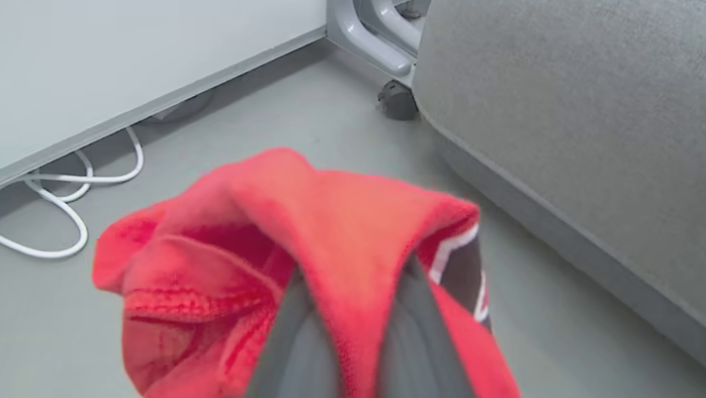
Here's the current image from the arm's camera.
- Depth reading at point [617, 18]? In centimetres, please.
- About 34.1 cm from the camera.
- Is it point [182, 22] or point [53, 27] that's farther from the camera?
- Point [182, 22] is further.
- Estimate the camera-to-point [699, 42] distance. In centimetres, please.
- 30.9 cm or so.
